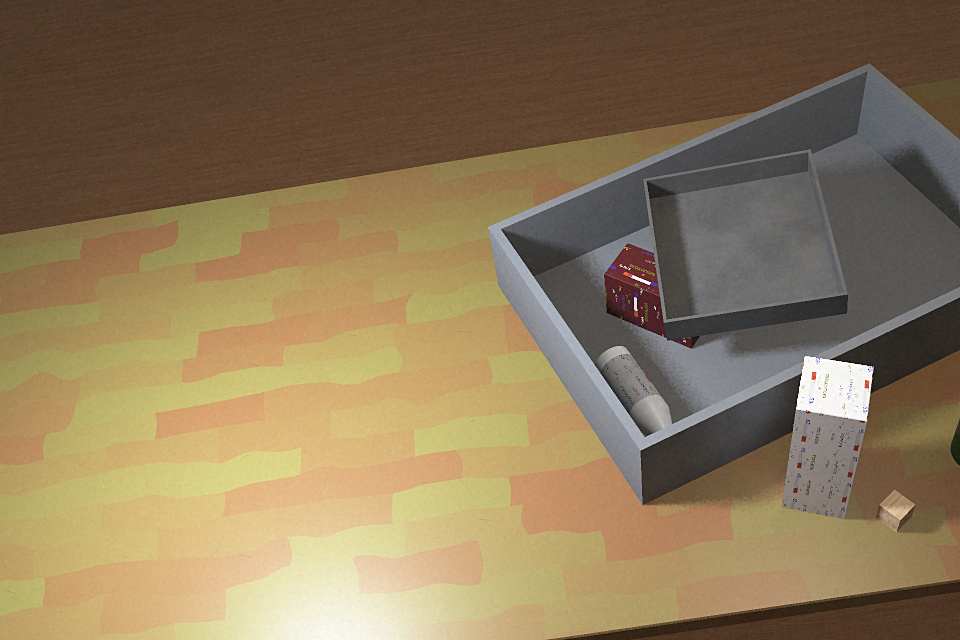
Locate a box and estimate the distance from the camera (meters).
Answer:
(827, 435), 1.189 meters

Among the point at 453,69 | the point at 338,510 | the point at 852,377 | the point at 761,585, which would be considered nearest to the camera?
the point at 852,377

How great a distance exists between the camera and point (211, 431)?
150.1cm

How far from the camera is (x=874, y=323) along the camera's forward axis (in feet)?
4.819

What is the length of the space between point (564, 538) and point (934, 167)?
2.384 feet

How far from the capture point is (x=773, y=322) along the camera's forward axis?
4.513 ft

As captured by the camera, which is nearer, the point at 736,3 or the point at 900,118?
the point at 900,118

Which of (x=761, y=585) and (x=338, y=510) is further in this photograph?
(x=338, y=510)

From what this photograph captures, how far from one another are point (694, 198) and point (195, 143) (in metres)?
1.939

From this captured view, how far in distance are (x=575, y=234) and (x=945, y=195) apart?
50.5cm

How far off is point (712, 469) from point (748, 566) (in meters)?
0.129

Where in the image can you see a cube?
(895, 510)

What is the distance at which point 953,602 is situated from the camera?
2.025m

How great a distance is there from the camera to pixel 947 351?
141.8cm

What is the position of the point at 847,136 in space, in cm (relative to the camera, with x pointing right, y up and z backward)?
(54.3, 27.1, -168.3)

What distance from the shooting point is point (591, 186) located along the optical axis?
5.009 feet

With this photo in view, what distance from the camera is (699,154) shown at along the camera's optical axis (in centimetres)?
156.7

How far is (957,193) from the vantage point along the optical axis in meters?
1.524

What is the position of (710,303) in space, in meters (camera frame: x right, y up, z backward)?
(0.286, 0.020, -1.413)
